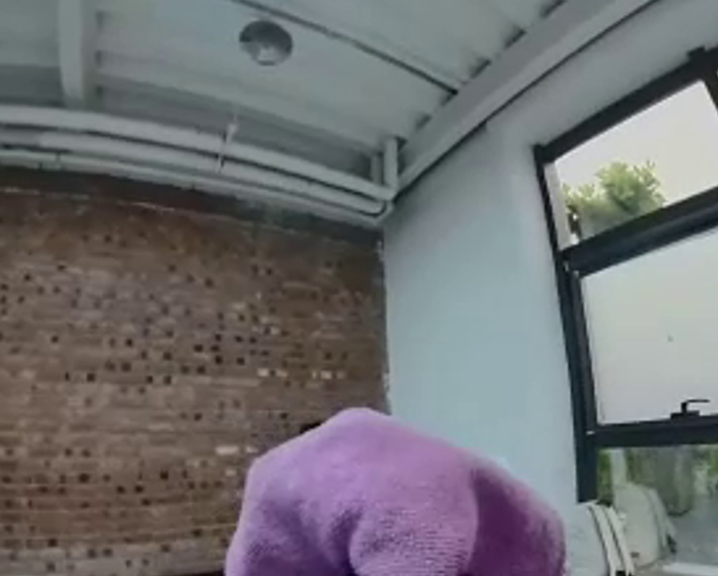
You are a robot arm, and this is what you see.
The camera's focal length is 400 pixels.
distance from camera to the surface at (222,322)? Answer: 2.1 m
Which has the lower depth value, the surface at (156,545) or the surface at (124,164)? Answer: the surface at (156,545)
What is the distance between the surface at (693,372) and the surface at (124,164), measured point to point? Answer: 2.8 m
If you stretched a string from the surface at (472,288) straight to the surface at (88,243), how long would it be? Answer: 2.0 m
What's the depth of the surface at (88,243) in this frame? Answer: 1.9 m
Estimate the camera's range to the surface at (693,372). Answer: 1.2 m
